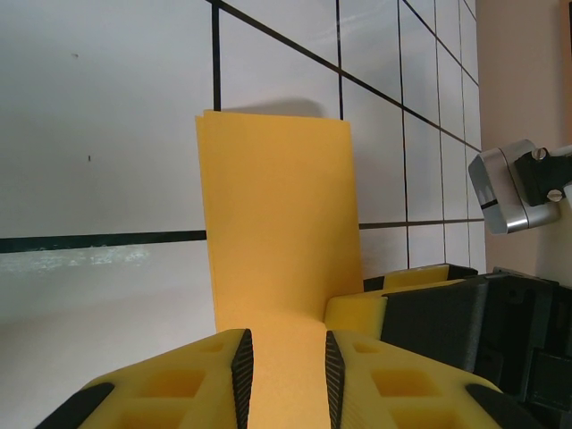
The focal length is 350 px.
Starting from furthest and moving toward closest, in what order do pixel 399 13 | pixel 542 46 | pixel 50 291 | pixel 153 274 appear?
pixel 542 46
pixel 399 13
pixel 153 274
pixel 50 291

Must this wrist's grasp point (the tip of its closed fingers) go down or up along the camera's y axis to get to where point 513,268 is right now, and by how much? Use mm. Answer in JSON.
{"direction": "down", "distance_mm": 47}

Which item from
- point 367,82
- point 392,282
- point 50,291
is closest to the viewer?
point 50,291

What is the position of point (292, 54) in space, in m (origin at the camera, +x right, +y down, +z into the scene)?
(0.005, -0.088, 0.191)

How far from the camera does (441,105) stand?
0.386 meters

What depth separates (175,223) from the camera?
0.133 metres

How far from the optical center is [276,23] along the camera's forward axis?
181 mm

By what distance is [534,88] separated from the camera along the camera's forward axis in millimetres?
540

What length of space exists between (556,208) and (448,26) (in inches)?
13.95

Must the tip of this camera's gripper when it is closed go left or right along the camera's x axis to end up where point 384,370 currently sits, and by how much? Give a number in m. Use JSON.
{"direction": "right", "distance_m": 0.019}

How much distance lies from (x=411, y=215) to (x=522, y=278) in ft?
0.594

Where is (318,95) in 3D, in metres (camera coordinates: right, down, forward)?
(0.020, -0.071, 0.208)

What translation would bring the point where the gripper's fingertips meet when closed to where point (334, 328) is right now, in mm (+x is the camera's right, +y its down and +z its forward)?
(22, 18, 72)

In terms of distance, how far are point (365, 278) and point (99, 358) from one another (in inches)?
6.84

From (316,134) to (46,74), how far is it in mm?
120

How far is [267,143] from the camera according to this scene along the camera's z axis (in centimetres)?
16.6

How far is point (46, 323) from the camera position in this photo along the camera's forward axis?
100 millimetres

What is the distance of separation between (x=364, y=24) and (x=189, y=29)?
16.2cm

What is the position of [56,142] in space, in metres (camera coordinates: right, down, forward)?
(-0.068, -0.022, 0.104)

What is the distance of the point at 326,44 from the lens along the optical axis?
0.217 metres

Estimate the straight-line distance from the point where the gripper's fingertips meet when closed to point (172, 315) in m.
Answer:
0.057

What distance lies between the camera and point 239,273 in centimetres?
15.4

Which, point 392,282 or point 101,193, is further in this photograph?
point 392,282

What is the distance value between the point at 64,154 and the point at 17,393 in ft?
0.223

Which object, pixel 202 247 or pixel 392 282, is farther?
pixel 392 282

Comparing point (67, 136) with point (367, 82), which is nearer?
point (67, 136)

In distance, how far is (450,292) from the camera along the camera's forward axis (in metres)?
0.133
